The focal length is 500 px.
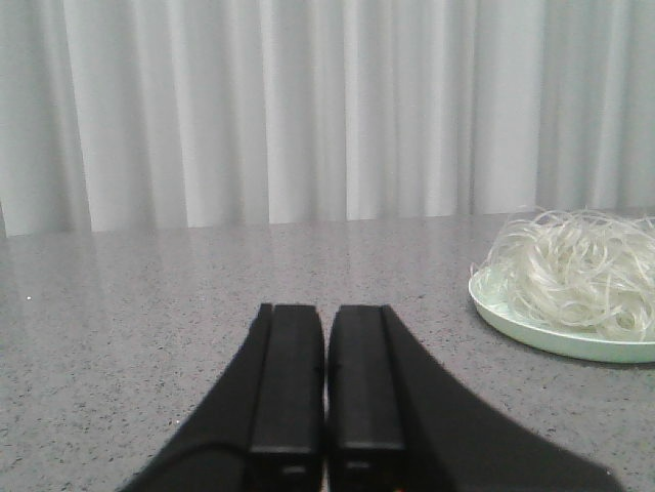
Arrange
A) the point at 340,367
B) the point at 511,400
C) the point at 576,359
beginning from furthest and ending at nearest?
1. the point at 576,359
2. the point at 511,400
3. the point at 340,367

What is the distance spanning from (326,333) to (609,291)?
0.678 feet

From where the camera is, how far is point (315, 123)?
31.33 inches

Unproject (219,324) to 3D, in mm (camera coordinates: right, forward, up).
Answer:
(-96, 441, -89)

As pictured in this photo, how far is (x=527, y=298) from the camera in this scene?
1.315ft

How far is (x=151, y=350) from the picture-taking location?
40.0 cm

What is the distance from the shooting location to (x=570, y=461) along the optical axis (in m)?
0.06

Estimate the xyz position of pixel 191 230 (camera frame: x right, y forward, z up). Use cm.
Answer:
(-22.0, 80.9, -1.1)

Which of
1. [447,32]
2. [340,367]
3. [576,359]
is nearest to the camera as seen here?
[340,367]

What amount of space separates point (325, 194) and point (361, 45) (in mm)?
235

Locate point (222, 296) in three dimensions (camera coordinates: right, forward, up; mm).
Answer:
(-106, 505, -74)

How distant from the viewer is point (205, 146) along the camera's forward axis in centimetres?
79.0

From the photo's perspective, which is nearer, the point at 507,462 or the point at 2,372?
the point at 507,462

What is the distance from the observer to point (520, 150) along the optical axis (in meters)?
0.79

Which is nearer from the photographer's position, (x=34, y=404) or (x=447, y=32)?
(x=34, y=404)

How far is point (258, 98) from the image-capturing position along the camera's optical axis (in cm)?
77.7

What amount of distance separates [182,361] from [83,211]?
55.3 centimetres

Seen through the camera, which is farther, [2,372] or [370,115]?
[370,115]

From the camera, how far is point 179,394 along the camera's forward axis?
0.33m

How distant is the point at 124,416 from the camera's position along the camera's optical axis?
31.4cm

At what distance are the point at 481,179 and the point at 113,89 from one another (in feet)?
1.96

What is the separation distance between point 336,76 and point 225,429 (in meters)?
0.74

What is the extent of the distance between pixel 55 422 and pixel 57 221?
1.979 feet
